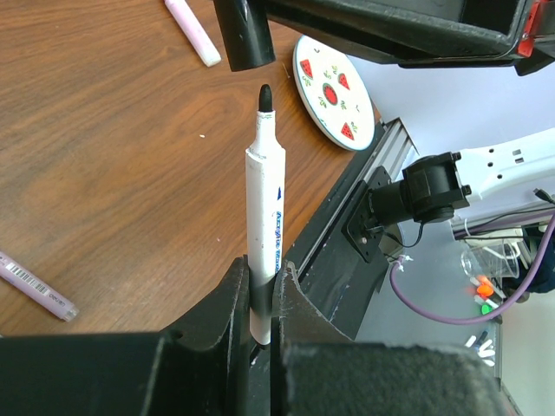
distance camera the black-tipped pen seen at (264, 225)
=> 113 mm.
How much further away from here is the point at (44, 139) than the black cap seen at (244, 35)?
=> 166 mm.
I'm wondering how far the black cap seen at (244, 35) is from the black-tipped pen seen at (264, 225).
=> 57 mm.
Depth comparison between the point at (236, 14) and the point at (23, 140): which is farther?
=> The point at (23, 140).
